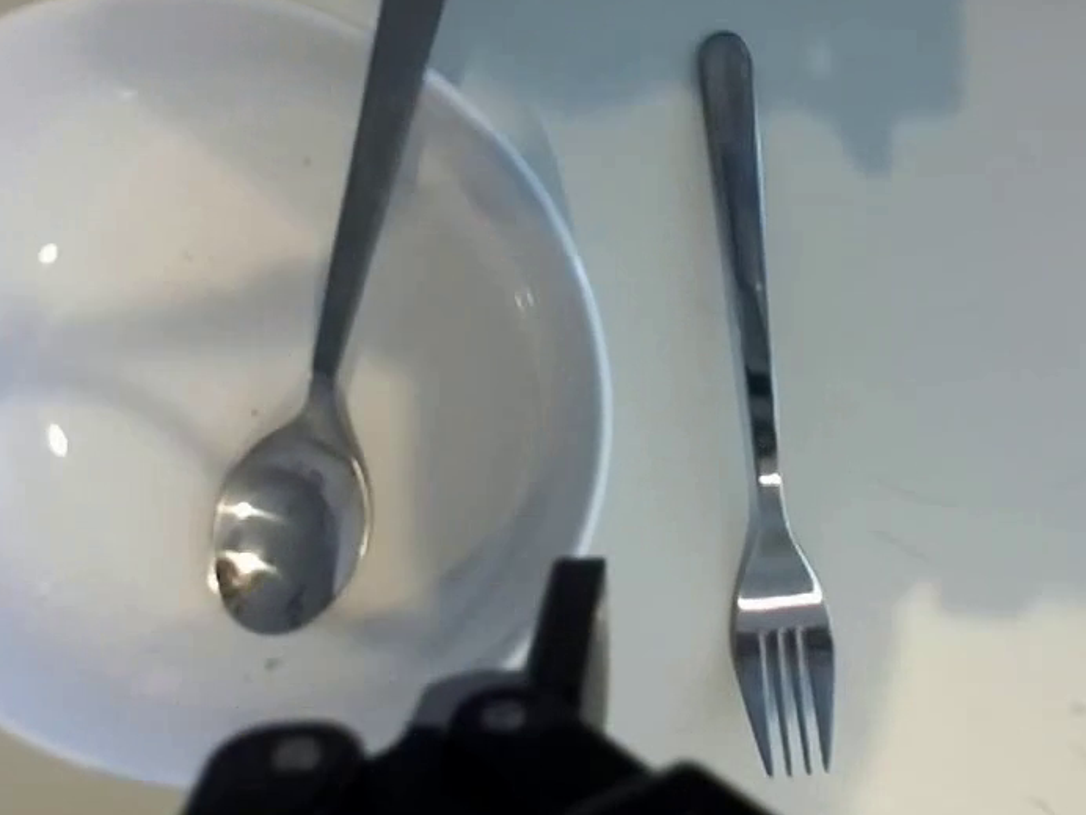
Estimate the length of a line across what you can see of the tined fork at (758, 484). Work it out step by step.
Physical size ≈ 19.7 cm
Opposite edges: (698, 47), (799, 773)
Size in the image = √((799 - 698)² + (773 - 47)²) = 733 px
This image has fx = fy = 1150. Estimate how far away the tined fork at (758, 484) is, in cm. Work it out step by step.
Distance from the camera = focal length · physical size / size in the image = 1150 · 19.7 / 733 = 30.9 cm
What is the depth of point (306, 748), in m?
0.107
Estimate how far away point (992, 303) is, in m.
0.304
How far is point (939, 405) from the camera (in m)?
0.309
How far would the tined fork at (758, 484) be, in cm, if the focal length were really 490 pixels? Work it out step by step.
Distance from the camera = focal length · physical size / size in the image = 490 · 19.7 / 733 = 13.2 cm
